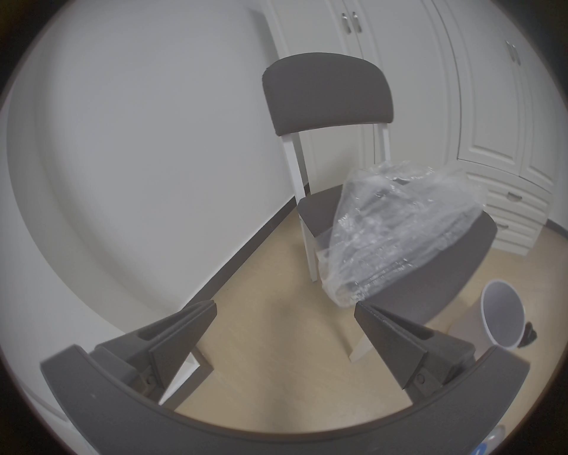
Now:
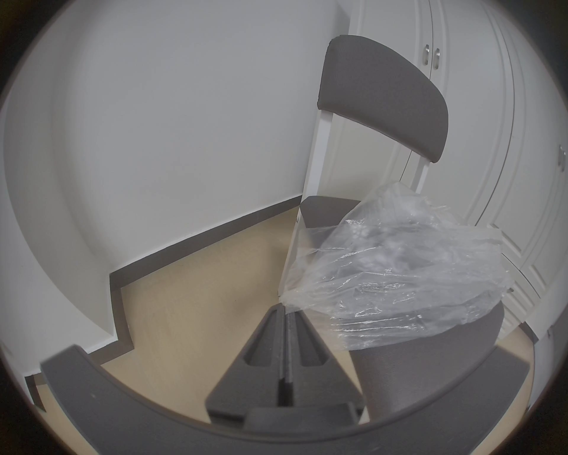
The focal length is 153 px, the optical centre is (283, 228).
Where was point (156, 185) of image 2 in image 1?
[182, 236]
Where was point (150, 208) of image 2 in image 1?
[185, 255]
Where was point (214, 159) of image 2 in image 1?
[217, 196]
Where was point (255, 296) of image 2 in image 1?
[294, 288]
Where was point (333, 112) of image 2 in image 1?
[289, 133]
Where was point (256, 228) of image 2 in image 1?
[273, 234]
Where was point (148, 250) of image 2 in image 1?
[196, 288]
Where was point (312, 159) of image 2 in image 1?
[291, 172]
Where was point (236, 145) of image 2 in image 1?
[229, 177]
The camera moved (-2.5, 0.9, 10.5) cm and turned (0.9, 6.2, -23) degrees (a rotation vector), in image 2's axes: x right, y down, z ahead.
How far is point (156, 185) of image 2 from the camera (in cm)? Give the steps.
Same point in image 1: (182, 236)
Lens distortion: too large to triangulate
Estimated depth ≈ 42.8 cm
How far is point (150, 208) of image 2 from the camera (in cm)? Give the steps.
Same point in image 1: (185, 255)
Lens distortion: too large to triangulate
Estimated depth ≈ 44.6 cm
